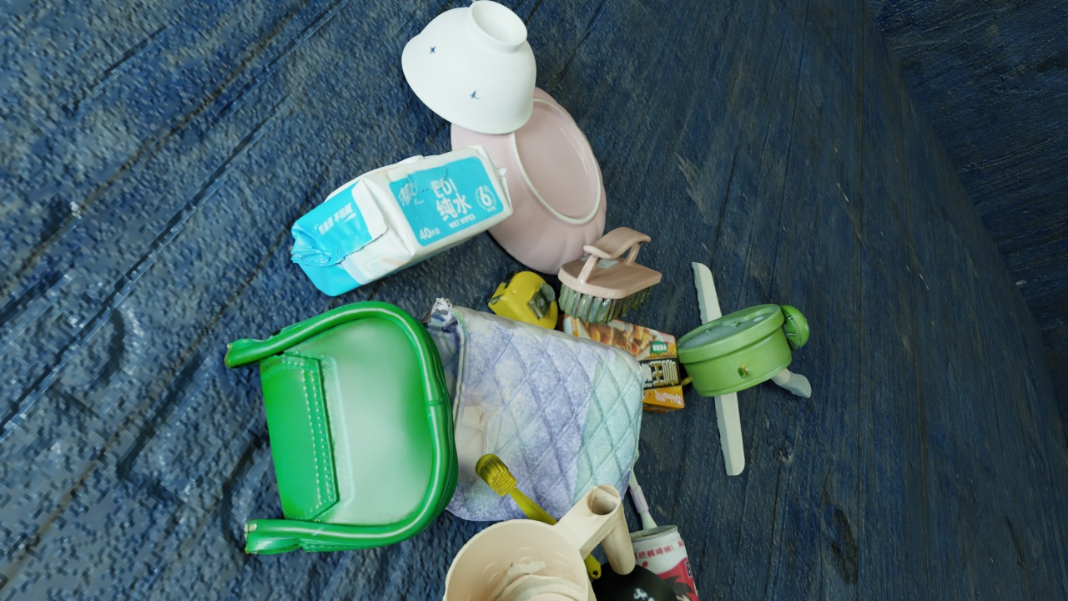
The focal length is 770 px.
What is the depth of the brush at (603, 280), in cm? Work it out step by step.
Edges: (557, 274), (661, 274)
Real size across the line of sight ≈ 8.9 cm
Apparent size = 661 - 557 = 104 px
Depth = focal length * real size / apparent size = 770 * 8.9 / 104 = 65.9 cm
